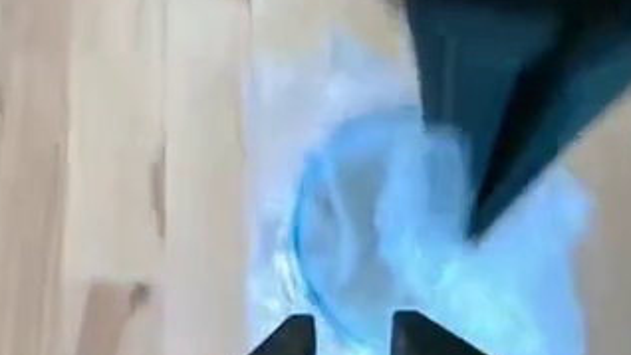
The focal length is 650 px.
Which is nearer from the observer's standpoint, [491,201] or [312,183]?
[491,201]

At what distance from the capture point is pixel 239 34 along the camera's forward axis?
0.331 meters

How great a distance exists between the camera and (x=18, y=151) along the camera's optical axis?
287 millimetres

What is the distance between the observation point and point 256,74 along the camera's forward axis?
1.063ft

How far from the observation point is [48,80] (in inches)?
11.91

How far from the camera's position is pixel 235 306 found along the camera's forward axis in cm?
27.9

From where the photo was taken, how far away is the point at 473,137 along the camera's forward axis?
0.533 feet

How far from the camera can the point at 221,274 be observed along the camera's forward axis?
283mm

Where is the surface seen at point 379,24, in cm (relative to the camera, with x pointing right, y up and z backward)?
(3.4, 8.0, -34.9)

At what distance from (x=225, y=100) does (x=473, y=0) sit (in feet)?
0.639

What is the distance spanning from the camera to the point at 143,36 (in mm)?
320

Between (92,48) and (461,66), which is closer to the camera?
(461,66)

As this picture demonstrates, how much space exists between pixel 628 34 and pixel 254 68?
0.696ft

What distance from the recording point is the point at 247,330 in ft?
0.906

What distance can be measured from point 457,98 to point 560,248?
0.633 feet

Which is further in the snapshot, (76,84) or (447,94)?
(76,84)

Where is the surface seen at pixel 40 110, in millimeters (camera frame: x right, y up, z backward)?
(-126, 31, -296)

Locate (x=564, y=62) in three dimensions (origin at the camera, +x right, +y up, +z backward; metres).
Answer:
(0.054, 0.025, -0.144)

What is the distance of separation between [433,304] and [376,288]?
0.028 m

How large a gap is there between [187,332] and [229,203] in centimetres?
6.2
